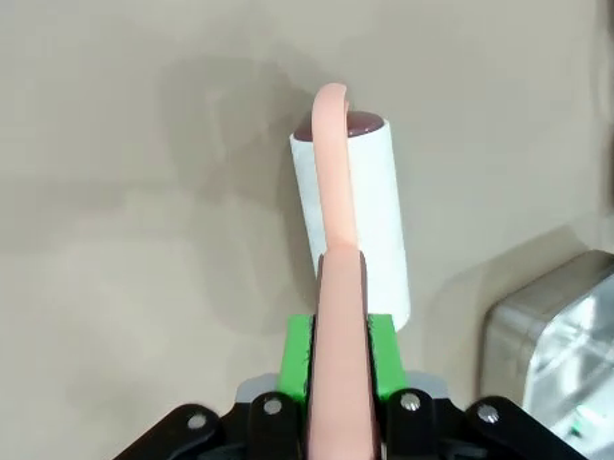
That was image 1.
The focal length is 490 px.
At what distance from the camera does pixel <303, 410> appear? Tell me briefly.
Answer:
That's 4.5 inches.
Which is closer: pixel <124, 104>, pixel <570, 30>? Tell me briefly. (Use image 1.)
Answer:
Pixel <124, 104> is in front.
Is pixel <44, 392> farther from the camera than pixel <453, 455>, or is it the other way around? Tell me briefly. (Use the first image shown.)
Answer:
Probably pixel <44, 392>.
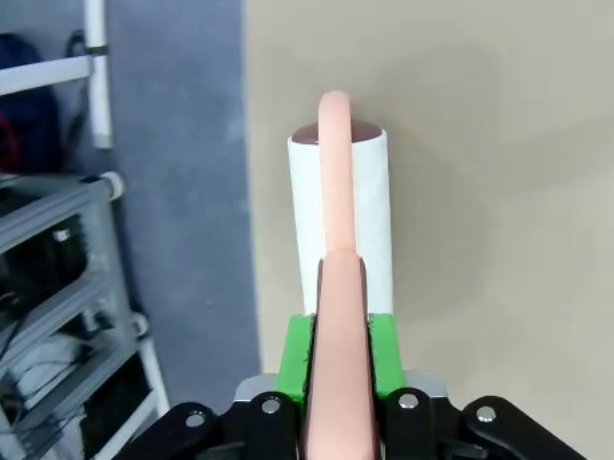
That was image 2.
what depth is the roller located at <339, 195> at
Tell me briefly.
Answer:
6.6 inches or so.
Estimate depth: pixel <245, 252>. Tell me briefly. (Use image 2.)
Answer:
The camera is 52.7 inches from pixel <245, 252>.
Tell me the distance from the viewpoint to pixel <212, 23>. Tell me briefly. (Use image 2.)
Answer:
Maybe 44.3 inches.
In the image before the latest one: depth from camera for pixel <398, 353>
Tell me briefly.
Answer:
It's roughly 5.0 inches from the lens.
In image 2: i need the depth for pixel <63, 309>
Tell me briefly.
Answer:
Estimated at 48.9 inches.
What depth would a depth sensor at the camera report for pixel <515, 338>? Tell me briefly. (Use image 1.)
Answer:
12.2 inches.
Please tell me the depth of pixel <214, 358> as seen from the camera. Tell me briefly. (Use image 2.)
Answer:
It's roughly 60.4 inches from the lens.
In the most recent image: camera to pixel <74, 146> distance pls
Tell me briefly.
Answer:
Roughly 55.6 inches.
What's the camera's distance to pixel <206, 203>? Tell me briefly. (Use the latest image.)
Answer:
I'd estimate 52.1 inches.
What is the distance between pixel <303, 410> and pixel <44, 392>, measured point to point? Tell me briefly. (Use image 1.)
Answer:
Around 6.0 inches, point to point.
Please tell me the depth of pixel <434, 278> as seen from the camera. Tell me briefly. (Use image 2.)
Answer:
Looks like 9.6 inches.
